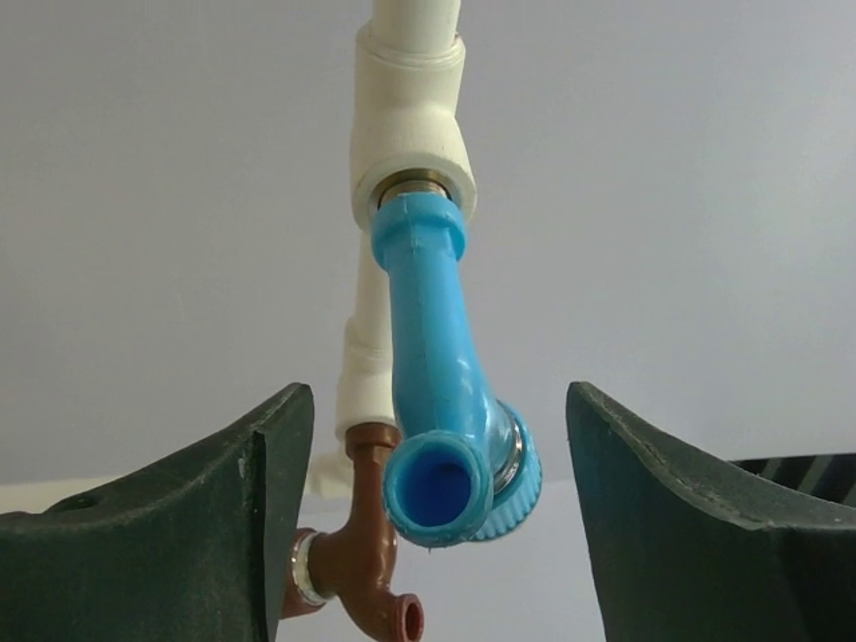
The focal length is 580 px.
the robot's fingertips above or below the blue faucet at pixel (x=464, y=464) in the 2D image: Above.
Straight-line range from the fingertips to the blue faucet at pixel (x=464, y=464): 0.046m.
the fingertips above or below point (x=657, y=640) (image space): Above.
